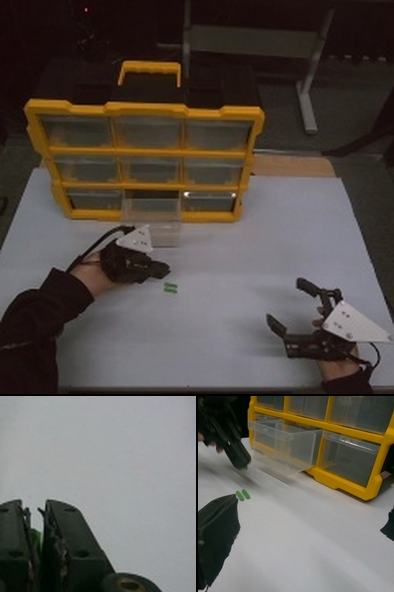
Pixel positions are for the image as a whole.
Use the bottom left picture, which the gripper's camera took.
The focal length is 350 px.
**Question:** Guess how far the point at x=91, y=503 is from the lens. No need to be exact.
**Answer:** 18 centimetres

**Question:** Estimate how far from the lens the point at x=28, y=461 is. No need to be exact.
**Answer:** 18 centimetres

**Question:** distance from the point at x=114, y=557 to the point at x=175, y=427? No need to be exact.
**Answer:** 9 centimetres

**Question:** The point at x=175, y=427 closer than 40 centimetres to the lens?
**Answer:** yes

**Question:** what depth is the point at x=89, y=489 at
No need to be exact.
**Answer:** 19 centimetres

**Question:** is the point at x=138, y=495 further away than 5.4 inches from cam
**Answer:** yes

